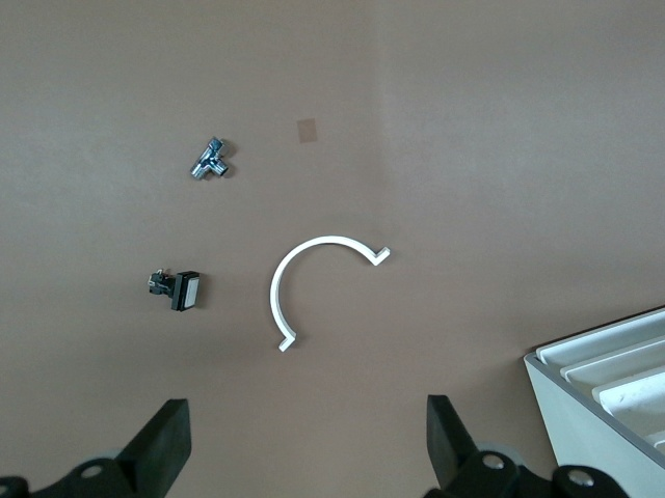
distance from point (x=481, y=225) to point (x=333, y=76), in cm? 27.9 centimetres
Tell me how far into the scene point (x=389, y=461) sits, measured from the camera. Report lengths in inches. 22.8 inches
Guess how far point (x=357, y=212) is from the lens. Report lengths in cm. 54.0 centimetres
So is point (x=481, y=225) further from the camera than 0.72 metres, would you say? no
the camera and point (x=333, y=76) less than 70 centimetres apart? yes
